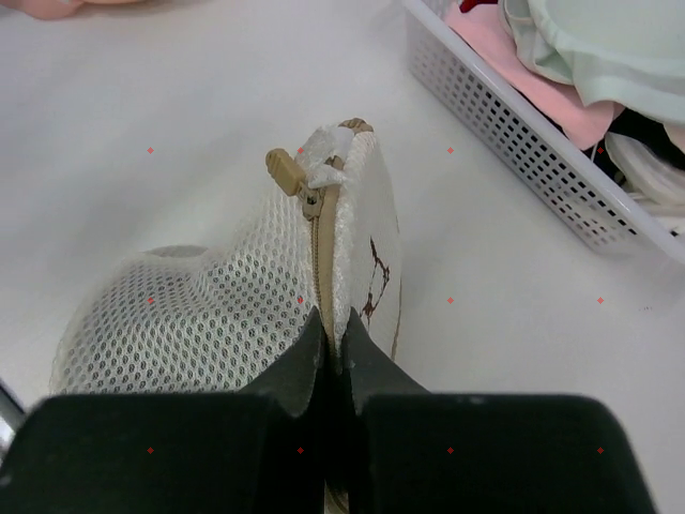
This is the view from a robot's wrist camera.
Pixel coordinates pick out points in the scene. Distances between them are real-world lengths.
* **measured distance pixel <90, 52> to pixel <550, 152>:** 43.9cm
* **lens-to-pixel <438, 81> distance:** 40.1cm
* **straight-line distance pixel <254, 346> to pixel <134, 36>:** 40.9cm
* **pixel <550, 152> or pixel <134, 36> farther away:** Pixel <134, 36>
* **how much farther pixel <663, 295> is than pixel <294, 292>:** 22.8cm
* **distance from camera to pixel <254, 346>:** 15.6cm
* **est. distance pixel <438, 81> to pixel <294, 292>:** 32.3cm
